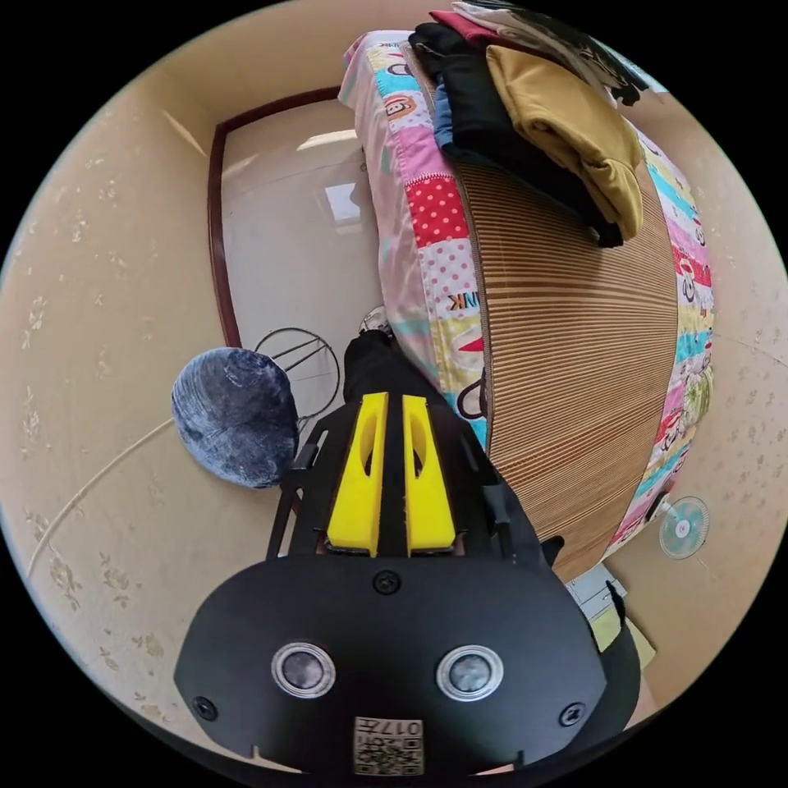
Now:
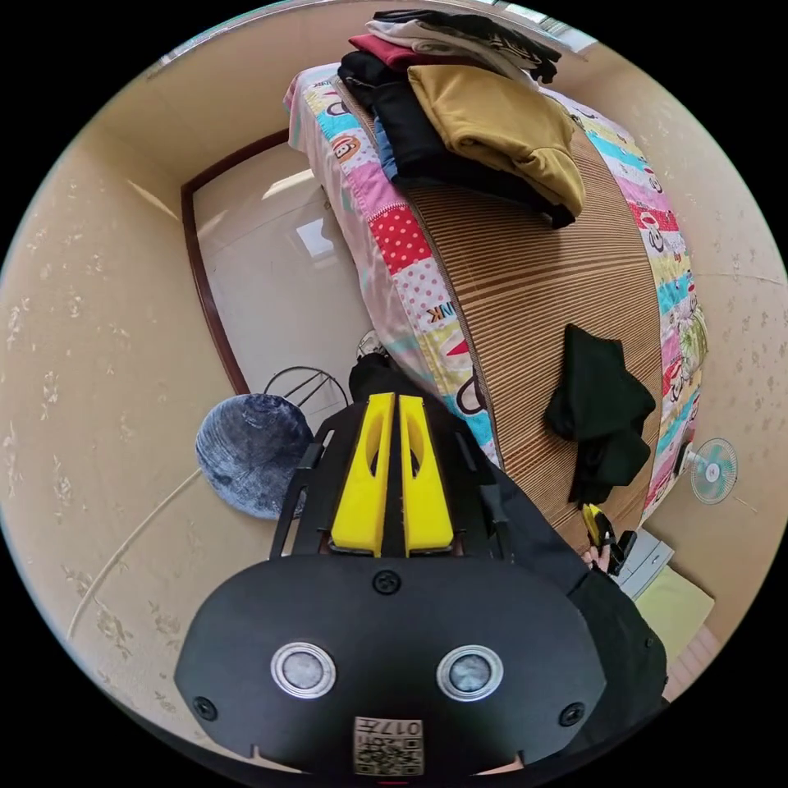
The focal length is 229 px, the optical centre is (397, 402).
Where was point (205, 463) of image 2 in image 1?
[178, 414]
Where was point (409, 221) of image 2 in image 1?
[451, 194]
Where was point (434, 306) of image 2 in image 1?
[458, 293]
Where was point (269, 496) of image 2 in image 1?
[238, 460]
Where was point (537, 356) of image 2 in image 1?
[550, 373]
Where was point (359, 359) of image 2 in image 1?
[362, 332]
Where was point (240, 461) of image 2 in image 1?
[213, 418]
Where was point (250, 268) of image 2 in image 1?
[268, 217]
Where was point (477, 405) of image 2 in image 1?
[478, 411]
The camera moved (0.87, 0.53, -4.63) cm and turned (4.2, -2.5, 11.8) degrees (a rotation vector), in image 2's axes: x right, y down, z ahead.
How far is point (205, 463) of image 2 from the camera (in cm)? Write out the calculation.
Match in image 1: (178, 414)
Lens distortion: too large to triangulate
Estimated depth ≈ 51.2 cm
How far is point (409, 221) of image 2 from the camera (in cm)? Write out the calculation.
Match in image 1: (451, 194)
Lens distortion: too large to triangulate
Estimated depth ≈ 34.3 cm
